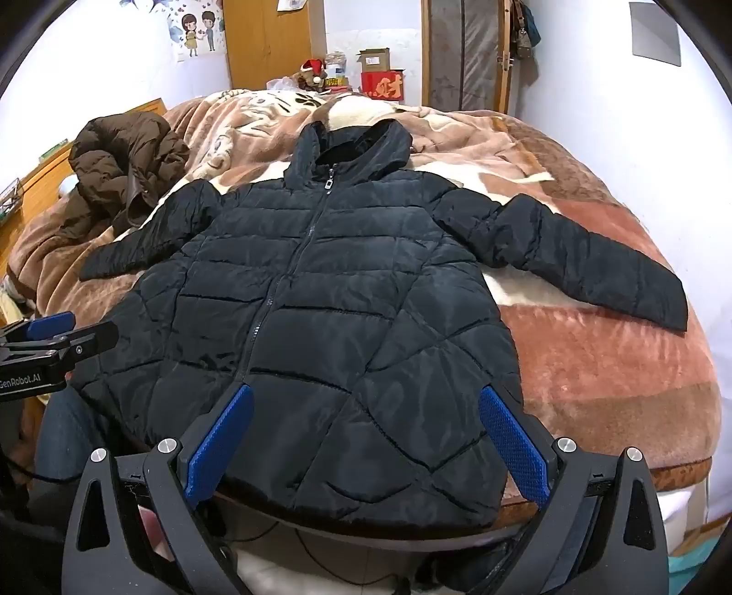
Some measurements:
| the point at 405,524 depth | 5.7 in. |
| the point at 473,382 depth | 8.2 in. |
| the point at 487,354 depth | 8.9 in. |
